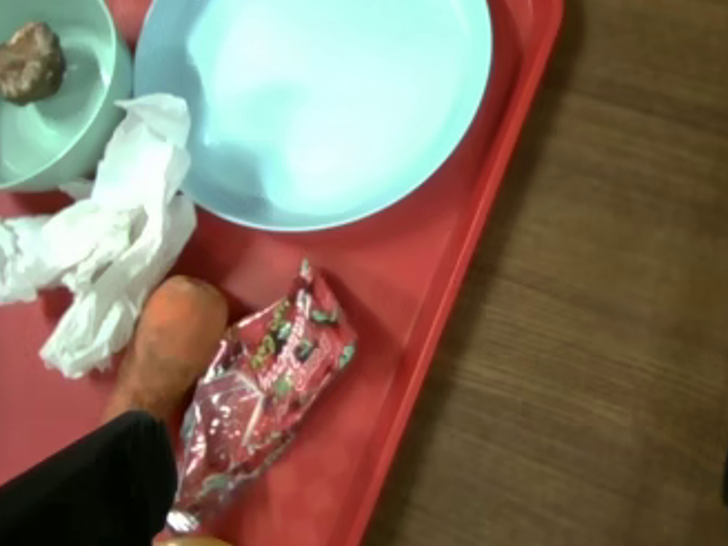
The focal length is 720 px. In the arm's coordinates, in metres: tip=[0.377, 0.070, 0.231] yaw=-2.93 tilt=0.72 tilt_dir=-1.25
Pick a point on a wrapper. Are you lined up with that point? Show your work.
Wrapper: pixel (285, 354)
Going straight down, the gripper lands at: (493, 412)
Error right in the image: about -0.093 m
Error up in the image: about 0.024 m
Image right, in the arm's axes = (cos(yaw), sin(yaw)) = (cos(-2.93), sin(-2.93)) = (-0.978, -0.210)
Image up, in the arm's axes = (-sin(yaw), cos(yaw)) = (0.210, -0.978)
Move = error right * image right + error up * image up = -0.093 * (-0.978, -0.210) + 0.024 * (0.210, -0.978) = (0.096, -0.004) m
Goal = tip + move = (0.377, 0.070) + (0.096, -0.004) = (0.473, 0.066) m
Distance to move = sqrt(0.096^2 + (-0.004)^2) = 0.096 m
Lined up (within 0.02 m)? 0.096 >= 0.02, so no
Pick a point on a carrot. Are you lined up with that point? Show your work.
Carrot: pixel (180, 327)
Going straight down, the gripper lands at: (493, 412)
Error right in the image: about -0.135 m
Error up in the image: about 0.034 m
Image right, in the arm's axes = (cos(yaw), sin(yaw)) = (cos(-2.93), sin(-2.93)) = (-0.978, -0.210)
Image up, in the arm's axes = (-sin(yaw), cos(yaw)) = (0.210, -0.978)
Move = error right * image right + error up * image up = -0.135 * (-0.978, -0.210) + 0.034 * (0.210, -0.978) = (0.139, -0.005) m
Goal = tip + move = (0.377, 0.070) + (0.139, -0.005) = (0.516, 0.065) m
Distance to move = sqrt(0.139^2 + (-0.005)^2) = 0.139 m
Lined up (within 0.02 m)? 0.139 >= 0.02, so no
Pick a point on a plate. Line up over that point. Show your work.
Plate: pixel (320, 41)
Going straight down, the gripper lands at: (493, 412)
Error right in the image: about -0.090 m
Error up in the image: about 0.187 m
Image right, in the arm's axes = (cos(yaw), sin(yaw)) = (cos(-2.93), sin(-2.93)) = (-0.978, -0.210)
Image up, in the arm's axes = (-sin(yaw), cos(yaw)) = (0.210, -0.978)
Move = error right * image right + error up * image up = -0.090 * (-0.978, -0.210) + 0.187 * (0.210, -0.978) = (0.127, -0.164) m
Goal = tip + move = (0.377, 0.070) + (0.127, -0.164) = (0.504, -0.094) m
Distance to move = sqrt(0.127^2 + (-0.164)^2) = 0.207 m
Lined up to begin with (within 0.02 m)? 0.207 >= 0.02, so no
